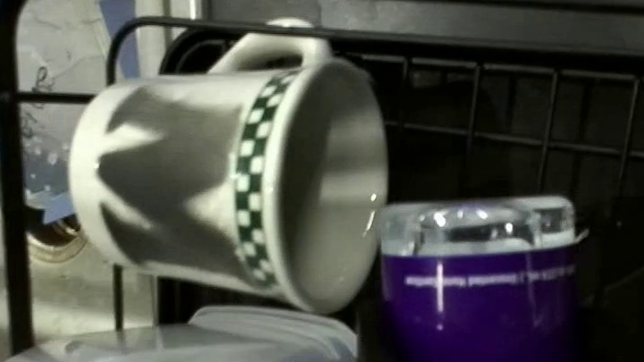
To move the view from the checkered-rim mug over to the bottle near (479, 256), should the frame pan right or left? right
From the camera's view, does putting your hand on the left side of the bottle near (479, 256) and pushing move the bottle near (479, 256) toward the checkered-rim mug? no
